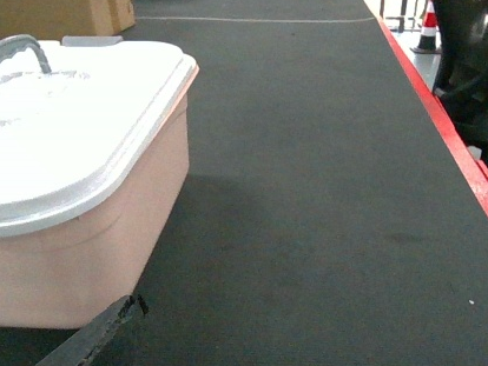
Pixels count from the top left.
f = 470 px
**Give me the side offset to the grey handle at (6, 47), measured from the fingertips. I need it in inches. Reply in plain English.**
In the left-right direction, the grey handle at (6, 47) is displaced from the claw by 9.5 inches to the left.

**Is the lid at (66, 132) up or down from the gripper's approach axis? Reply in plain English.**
In the gripper's own frame, the vertical direction toward the lid at (66, 132) is down.

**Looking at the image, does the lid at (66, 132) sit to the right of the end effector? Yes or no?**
No.

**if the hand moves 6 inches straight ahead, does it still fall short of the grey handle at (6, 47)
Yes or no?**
Yes.

